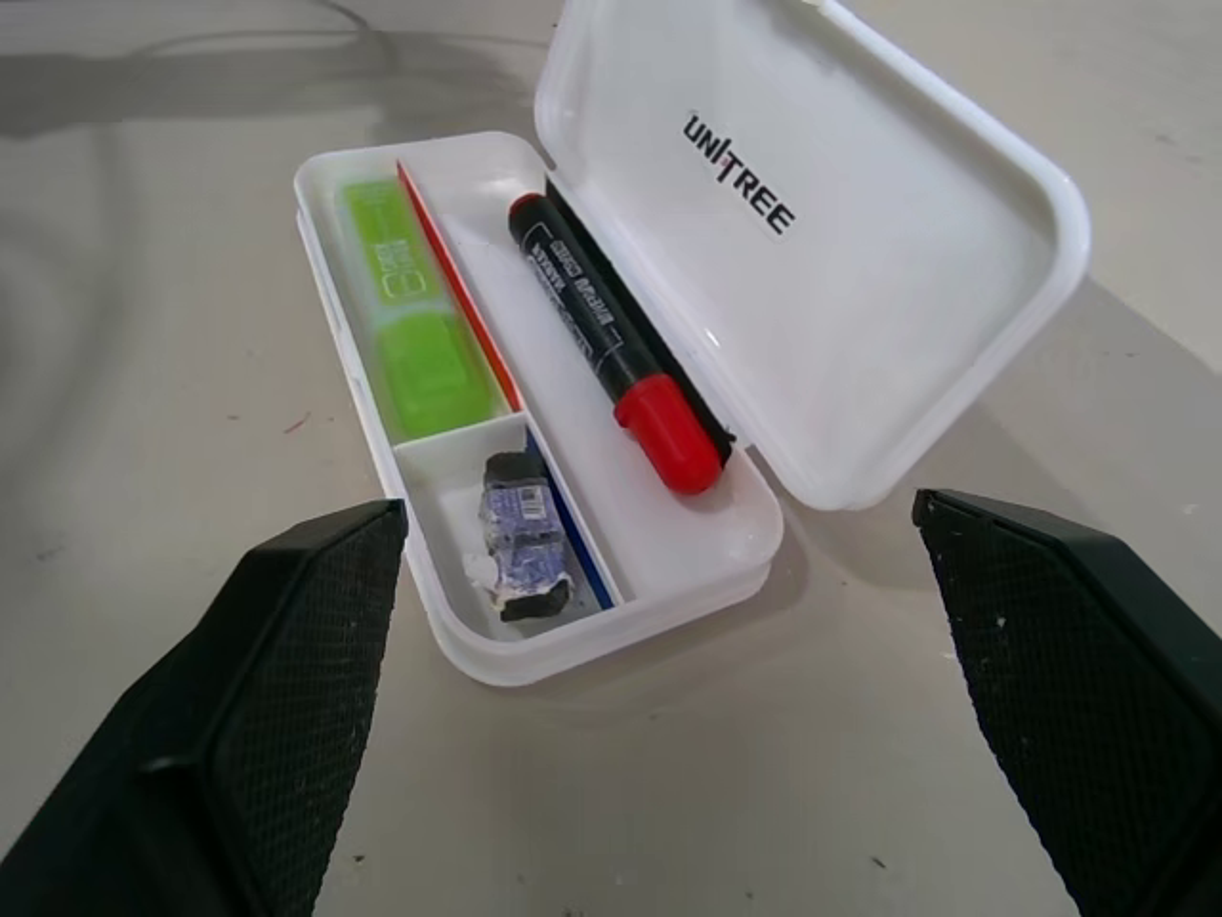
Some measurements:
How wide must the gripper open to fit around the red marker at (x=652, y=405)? 1.6 cm or so.
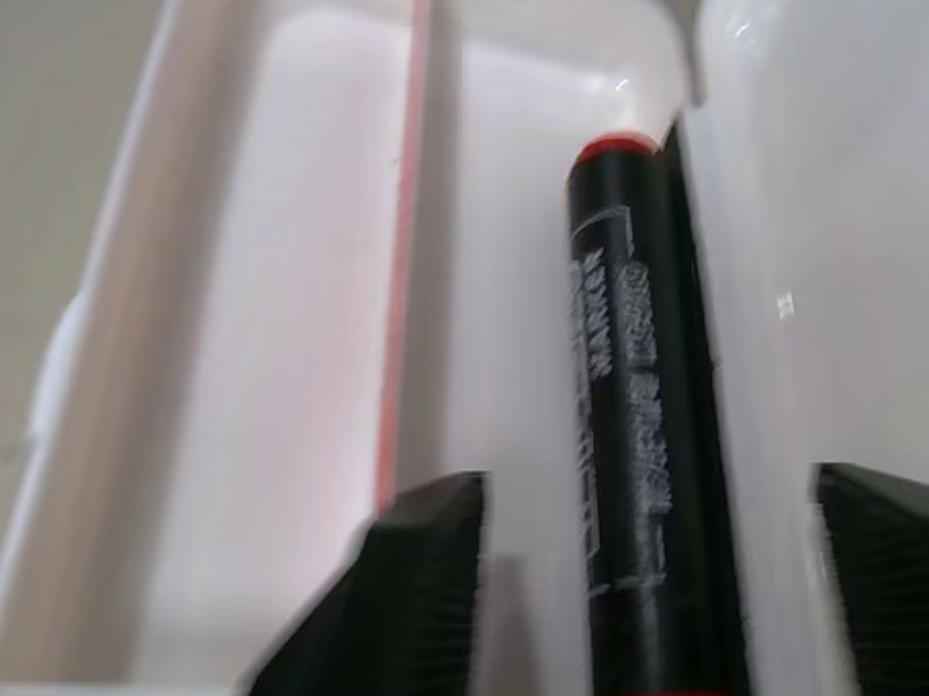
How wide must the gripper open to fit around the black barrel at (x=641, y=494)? 1.7 cm or so.
